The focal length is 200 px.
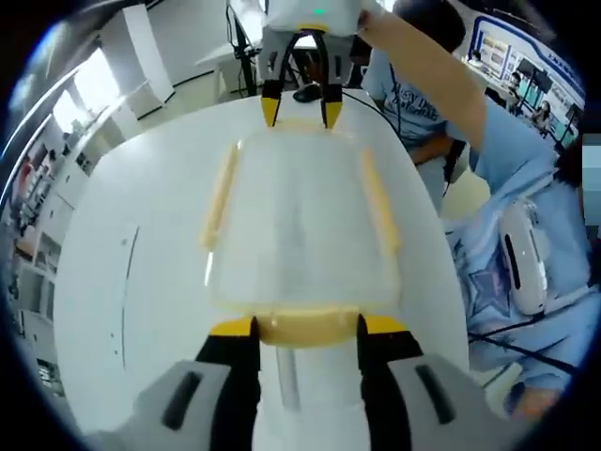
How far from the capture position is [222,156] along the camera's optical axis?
37.7 centimetres

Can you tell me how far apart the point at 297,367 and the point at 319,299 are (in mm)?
107

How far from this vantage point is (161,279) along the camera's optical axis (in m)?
0.253

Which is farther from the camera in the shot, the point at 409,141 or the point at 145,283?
the point at 409,141

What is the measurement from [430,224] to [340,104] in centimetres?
22.4

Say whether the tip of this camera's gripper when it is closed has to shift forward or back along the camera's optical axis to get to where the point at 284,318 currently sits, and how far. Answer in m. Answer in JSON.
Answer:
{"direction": "back", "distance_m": 0.021}

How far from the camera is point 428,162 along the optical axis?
2.103 ft

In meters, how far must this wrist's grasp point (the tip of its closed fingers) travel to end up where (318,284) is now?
0.056

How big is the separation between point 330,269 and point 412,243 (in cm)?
15.4

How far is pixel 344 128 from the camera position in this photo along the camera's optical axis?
1.290ft

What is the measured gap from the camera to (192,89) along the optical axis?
272.6cm

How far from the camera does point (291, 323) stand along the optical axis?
10.3 cm

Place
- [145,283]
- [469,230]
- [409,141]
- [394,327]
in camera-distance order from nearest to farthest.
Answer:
[394,327]
[145,283]
[469,230]
[409,141]

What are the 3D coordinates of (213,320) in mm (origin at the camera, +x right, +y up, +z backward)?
(-123, -129, -224)

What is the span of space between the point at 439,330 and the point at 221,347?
10.54 inches

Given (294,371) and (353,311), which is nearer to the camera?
(353,311)

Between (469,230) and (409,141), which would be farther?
(409,141)

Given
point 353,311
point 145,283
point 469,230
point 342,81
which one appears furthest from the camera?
point 469,230

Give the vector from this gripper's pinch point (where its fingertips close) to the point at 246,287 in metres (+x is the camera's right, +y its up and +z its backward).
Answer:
(-0.054, -0.009, -0.055)

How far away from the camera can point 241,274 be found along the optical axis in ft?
0.604

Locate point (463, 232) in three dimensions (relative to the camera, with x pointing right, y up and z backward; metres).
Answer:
(0.358, -0.017, -0.343)

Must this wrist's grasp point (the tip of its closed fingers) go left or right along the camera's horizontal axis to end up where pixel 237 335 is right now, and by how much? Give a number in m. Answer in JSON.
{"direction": "left", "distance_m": 0.031}

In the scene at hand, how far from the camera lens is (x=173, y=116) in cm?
219.9

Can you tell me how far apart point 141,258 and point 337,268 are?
350 mm

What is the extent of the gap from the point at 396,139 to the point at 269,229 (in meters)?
0.350

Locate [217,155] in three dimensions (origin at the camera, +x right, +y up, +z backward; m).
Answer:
(-0.190, 0.150, -0.380)

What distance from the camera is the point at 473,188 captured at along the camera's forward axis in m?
1.126
